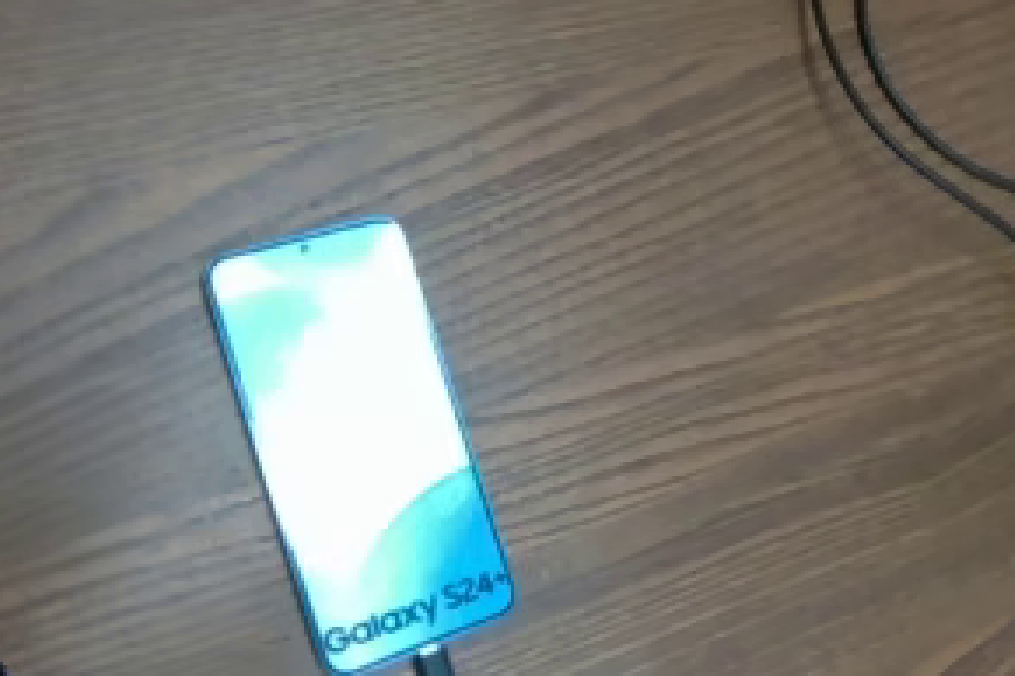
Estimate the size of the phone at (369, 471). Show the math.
Physical size ≈ 15.5 cm
Opposite edges: (296, 237), (422, 641)
Size in pixels = √((422 − 296)² + (641 − 237)²) = 423 px
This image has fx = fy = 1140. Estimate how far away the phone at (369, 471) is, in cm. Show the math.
Depth = focal length × physical size ÷ size in pixels = 1140 × 15.5 ÷ 423 = 41.8 cm
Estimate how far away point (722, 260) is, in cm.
49.6
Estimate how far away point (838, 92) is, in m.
0.536
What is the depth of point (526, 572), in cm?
43.9
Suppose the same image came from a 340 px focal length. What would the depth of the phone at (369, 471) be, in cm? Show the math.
Depth = focal length × physical size ÷ size in pixels = 340 × 15.5 ÷ 423 = 12.5 cm
